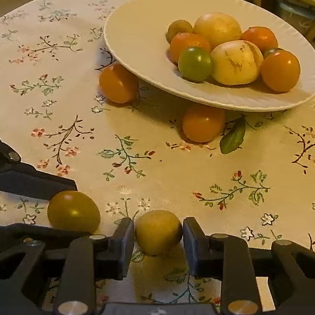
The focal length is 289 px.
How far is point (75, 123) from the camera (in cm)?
22.5
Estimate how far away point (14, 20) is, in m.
0.324
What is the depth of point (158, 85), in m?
0.189
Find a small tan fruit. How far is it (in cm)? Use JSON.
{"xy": [159, 232], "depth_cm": 13.1}
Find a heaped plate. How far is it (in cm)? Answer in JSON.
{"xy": [144, 26], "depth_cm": 27.2}
